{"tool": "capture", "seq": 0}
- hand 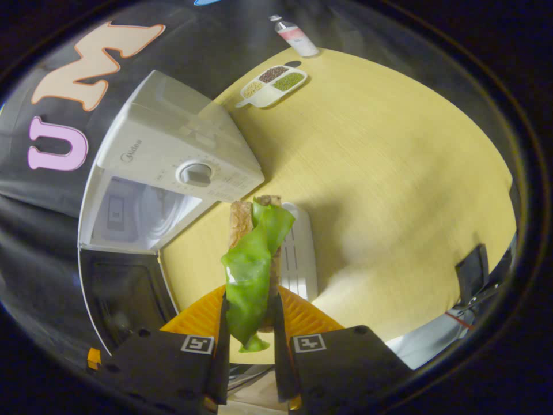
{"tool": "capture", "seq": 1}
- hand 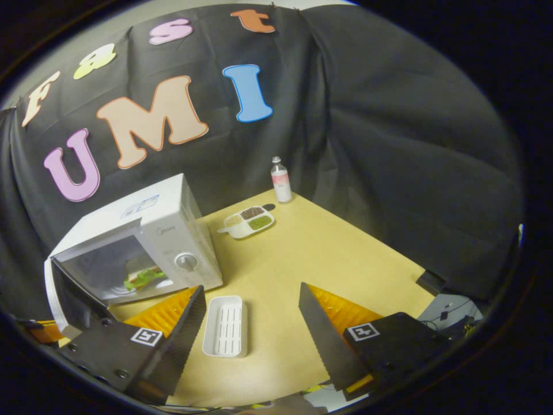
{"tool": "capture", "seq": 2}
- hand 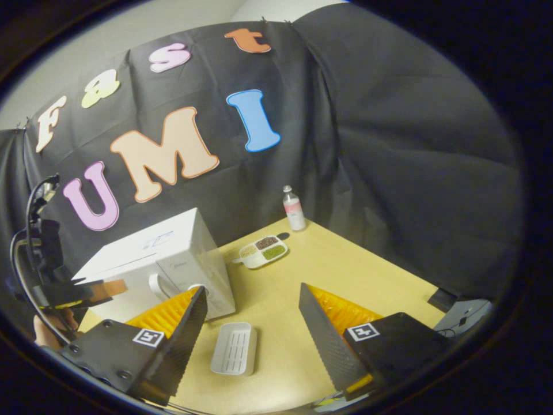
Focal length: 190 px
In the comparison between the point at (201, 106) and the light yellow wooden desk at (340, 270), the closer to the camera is the light yellow wooden desk at (340, 270).
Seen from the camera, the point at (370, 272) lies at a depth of 39.6 centimetres.
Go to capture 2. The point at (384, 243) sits 84.0 centimetres from the camera.
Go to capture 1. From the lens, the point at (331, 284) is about 35.5 centimetres away.
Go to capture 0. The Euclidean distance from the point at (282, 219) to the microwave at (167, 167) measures 15.5 centimetres.
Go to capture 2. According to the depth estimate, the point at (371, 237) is 91.9 centimetres from the camera.
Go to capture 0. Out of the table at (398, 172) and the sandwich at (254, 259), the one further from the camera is the table.
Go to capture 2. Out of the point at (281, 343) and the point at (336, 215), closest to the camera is the point at (281, 343).
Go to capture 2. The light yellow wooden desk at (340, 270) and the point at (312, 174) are 52.7 centimetres apart.
